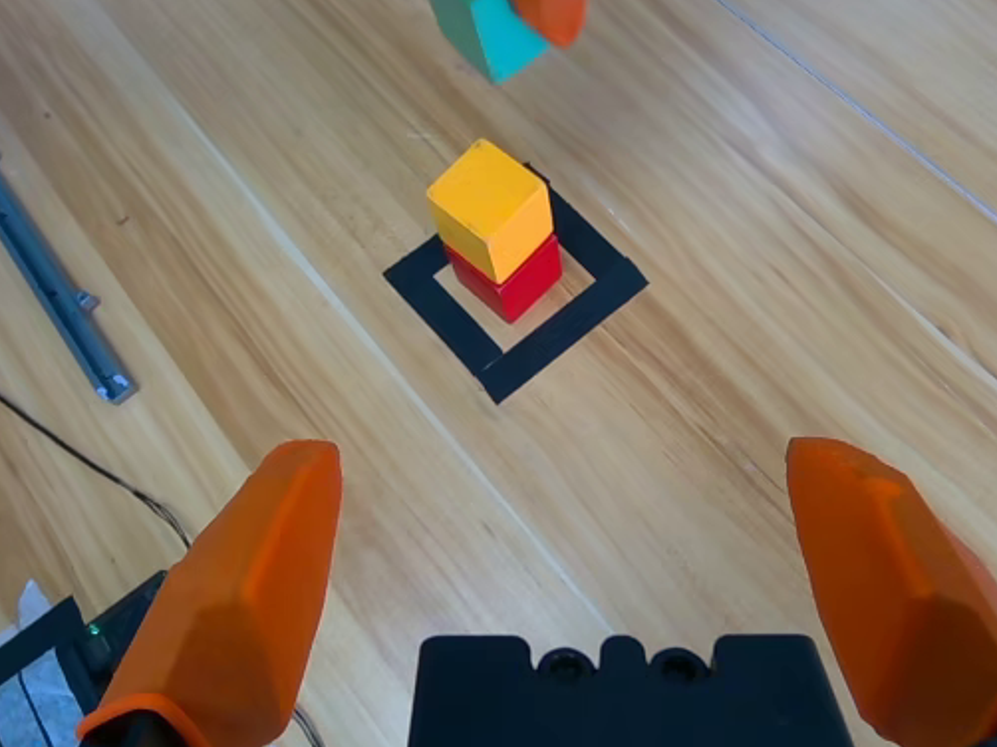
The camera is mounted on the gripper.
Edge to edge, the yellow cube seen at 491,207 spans 5 cm.
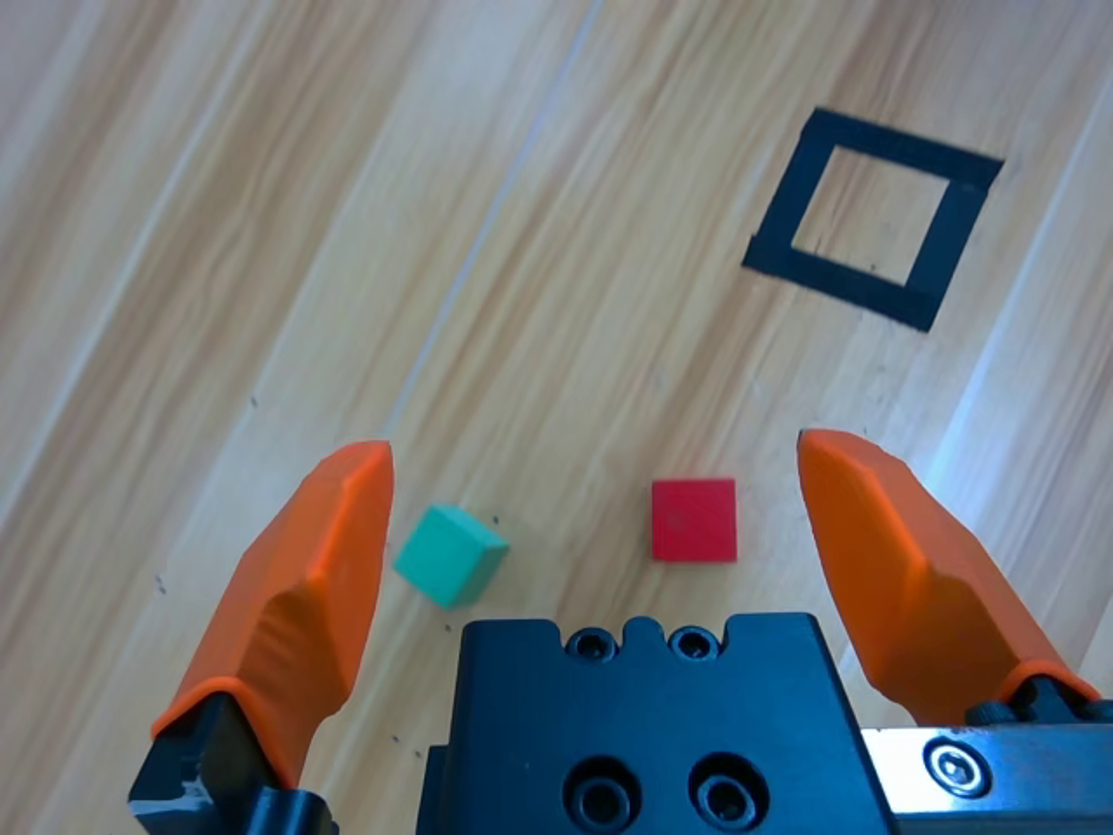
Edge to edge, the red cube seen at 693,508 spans 4 cm.
